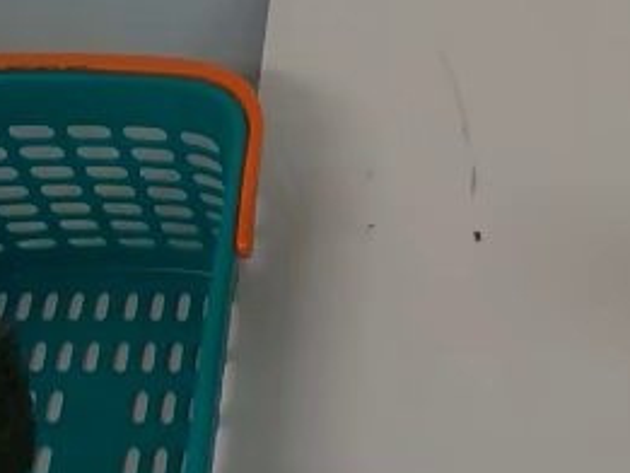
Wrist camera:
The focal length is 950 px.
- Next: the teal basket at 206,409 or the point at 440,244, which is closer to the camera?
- The teal basket at 206,409.
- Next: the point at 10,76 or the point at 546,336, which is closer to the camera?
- The point at 546,336.
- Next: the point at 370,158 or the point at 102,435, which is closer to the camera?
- The point at 370,158.
